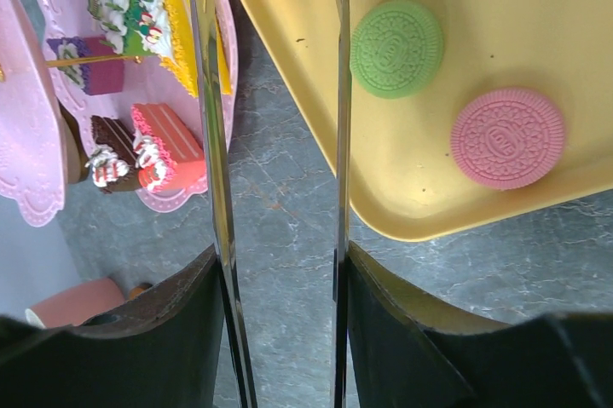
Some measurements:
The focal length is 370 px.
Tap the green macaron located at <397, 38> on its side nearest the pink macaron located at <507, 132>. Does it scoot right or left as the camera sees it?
left
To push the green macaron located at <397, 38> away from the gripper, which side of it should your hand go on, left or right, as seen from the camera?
left
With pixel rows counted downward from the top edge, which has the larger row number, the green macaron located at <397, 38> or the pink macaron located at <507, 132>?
the pink macaron
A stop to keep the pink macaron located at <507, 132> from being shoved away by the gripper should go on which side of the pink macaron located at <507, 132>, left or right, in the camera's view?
right
